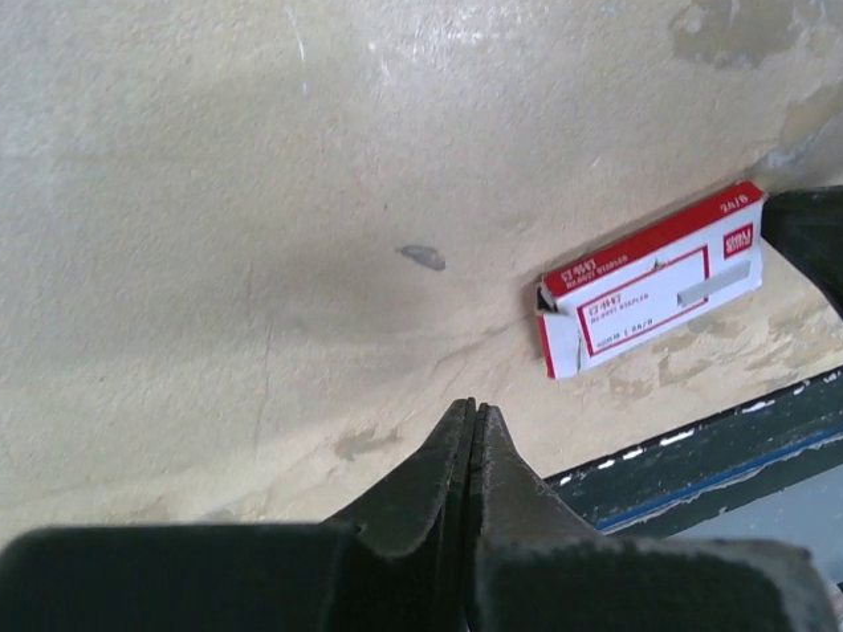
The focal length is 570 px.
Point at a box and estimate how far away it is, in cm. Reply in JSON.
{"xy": [683, 266], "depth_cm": 16.8}
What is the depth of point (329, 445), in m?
0.186
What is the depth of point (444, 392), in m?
0.188
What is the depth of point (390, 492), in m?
0.086
